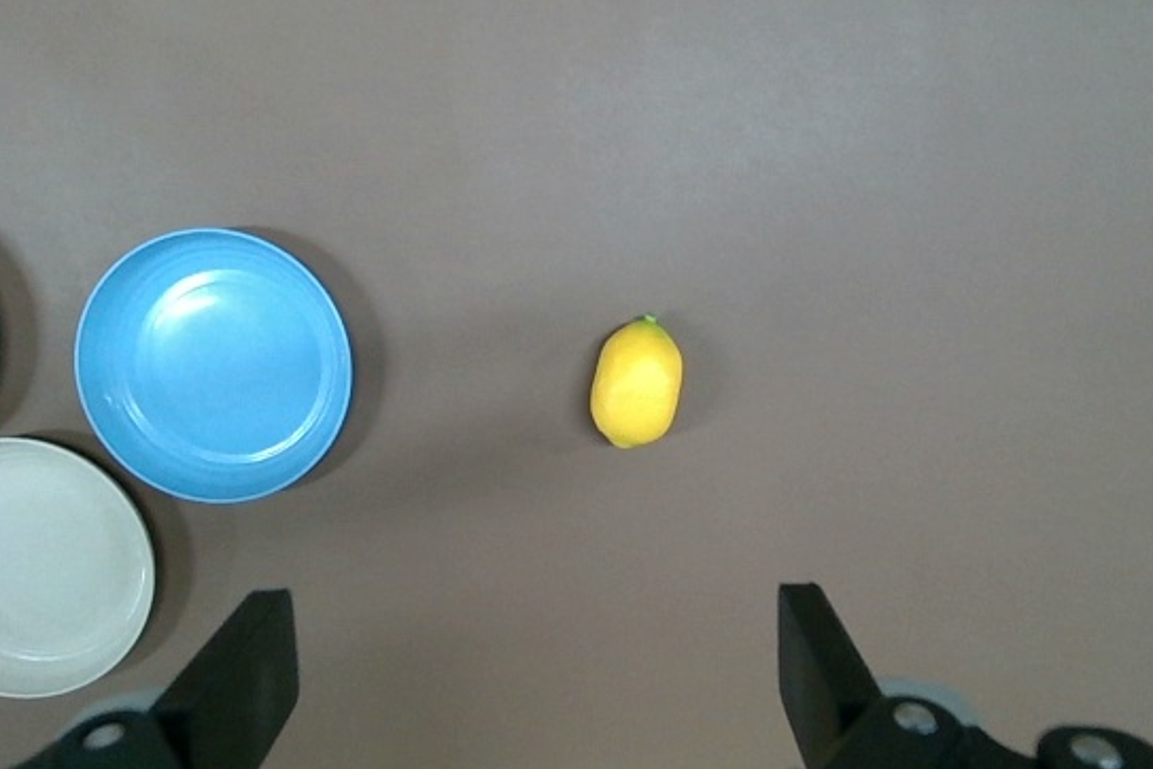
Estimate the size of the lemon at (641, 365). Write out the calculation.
Real size ≈ 9.0 cm
Edge pixels: (623, 448), (652, 317)
Size in pixels = sqrt((652 - 623)^2 + (448 - 317)^2) = 134 px
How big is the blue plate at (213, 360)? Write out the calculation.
Real size ≈ 19.5 cm
Edge pixels: (75, 366), (351, 366)
Size in pixels = 351 - 75 = 276 px
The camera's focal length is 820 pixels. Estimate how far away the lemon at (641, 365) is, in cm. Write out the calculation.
Distance from the camera = focal length * real size / size in pixels = 820 * 9.0 / 134 = 55.1 cm
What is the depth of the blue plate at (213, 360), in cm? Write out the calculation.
Distance from the camera = focal length * real size / size in pixels = 820 * 19.5 / 276 = 57.9 cm
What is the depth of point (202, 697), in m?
0.114
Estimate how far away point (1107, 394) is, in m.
0.599
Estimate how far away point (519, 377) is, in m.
0.604
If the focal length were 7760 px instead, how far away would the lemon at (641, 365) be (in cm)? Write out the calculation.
Distance from the camera = focal length * real size / size in pixels = 7760 * 9.0 / 134 = 521.2 cm
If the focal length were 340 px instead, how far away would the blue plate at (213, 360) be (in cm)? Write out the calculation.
Distance from the camera = focal length * real size / size in pixels = 340 * 19.5 / 276 = 24.0 cm
